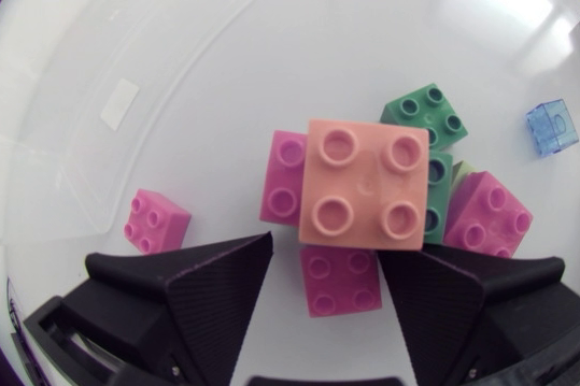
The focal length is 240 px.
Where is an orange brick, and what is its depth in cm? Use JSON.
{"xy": [365, 184], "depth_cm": 5.8}
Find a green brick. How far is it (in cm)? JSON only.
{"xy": [427, 113], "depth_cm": 10.4}
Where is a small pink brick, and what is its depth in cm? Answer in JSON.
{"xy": [155, 219], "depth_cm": 10.4}
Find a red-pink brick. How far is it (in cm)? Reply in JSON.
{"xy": [340, 282], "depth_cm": 9.2}
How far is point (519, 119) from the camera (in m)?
0.12
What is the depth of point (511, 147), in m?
0.12
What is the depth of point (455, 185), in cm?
9.7
